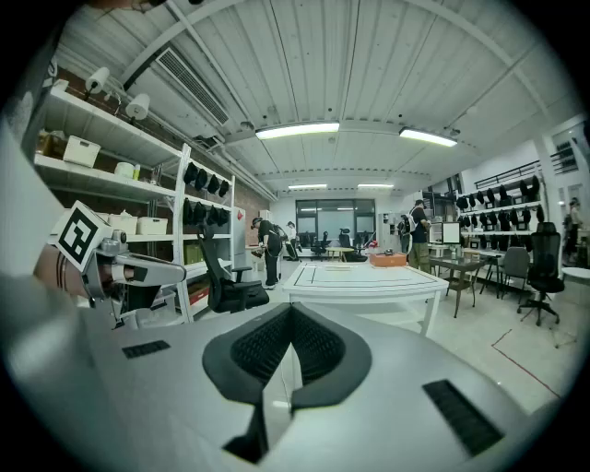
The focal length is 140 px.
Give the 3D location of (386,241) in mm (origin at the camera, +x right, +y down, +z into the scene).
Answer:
(3560, 273, 4815)

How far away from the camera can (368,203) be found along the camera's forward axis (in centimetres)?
466.6

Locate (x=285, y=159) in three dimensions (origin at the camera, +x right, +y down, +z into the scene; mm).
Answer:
(-241, -1898, 3258)

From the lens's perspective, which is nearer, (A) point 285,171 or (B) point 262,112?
(B) point 262,112

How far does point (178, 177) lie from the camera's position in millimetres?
1102

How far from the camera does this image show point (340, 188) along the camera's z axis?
4.670 m

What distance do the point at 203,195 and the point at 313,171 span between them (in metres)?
2.995

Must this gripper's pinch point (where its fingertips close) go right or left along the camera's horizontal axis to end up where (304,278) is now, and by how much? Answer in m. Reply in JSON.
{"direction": "right", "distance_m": 0.059}

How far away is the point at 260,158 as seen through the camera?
10.194 ft

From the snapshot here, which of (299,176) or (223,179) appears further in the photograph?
(299,176)

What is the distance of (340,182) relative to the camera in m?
4.414

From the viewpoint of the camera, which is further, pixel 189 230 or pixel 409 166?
pixel 409 166

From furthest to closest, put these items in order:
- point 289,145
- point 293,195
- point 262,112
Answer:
point 293,195, point 289,145, point 262,112

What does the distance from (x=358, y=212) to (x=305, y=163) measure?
104.07 inches

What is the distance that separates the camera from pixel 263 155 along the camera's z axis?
2.982 metres

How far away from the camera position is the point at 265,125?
200.4 cm

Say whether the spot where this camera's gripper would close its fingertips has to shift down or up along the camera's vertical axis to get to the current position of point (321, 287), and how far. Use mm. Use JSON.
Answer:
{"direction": "down", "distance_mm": 182}

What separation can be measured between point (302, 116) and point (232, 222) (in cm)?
204.5

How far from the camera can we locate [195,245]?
1630mm

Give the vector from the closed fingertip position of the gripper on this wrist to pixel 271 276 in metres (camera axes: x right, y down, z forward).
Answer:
(-0.408, 0.679, 2.286)

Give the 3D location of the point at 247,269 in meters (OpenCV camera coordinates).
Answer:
(-0.583, 0.428, 1.636)

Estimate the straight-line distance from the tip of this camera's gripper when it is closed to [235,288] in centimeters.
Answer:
112.3

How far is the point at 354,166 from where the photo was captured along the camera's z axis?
348.6 cm

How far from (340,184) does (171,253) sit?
486.1 centimetres

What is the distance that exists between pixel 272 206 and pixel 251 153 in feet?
8.059

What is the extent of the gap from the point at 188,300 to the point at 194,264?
0.546 metres

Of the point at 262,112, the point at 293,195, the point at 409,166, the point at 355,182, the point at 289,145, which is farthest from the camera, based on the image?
the point at 293,195
